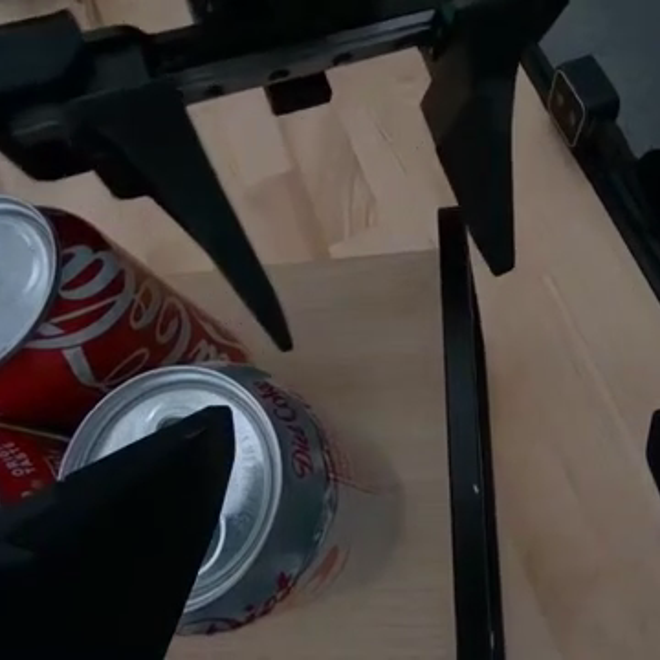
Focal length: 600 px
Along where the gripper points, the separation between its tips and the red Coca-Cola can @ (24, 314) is 5cm.
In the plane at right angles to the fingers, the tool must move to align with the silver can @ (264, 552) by 4cm left and 3cm down.
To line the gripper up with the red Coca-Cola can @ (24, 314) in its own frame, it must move 1cm up.
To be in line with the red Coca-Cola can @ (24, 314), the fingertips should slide 10cm left.
